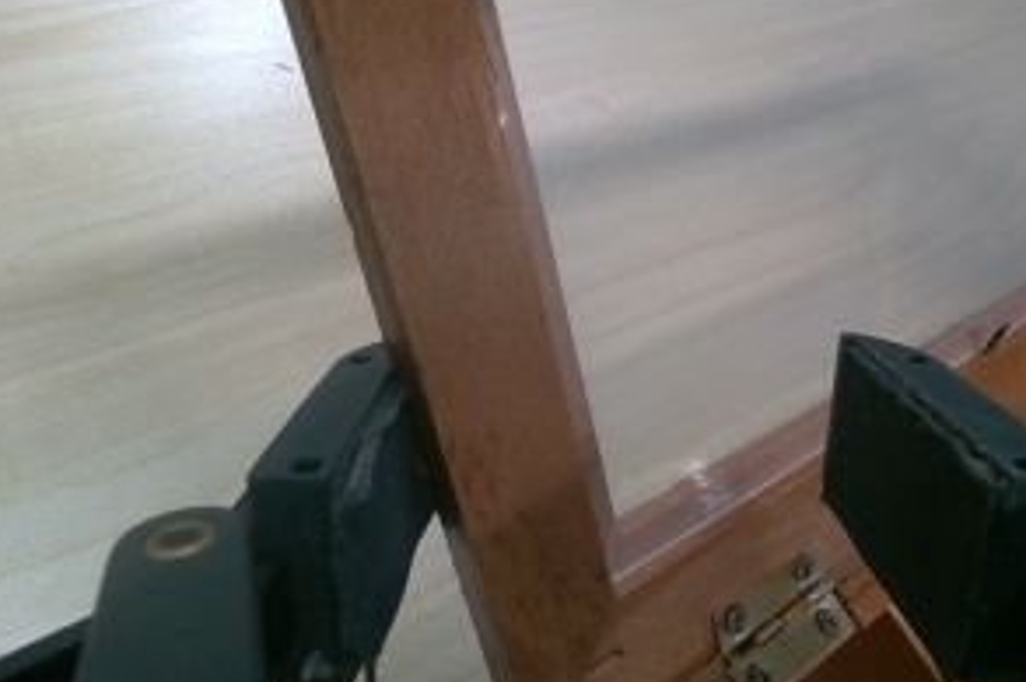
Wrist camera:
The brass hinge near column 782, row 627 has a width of 0.014 m.
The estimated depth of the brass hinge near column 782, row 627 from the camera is 0.103 m.
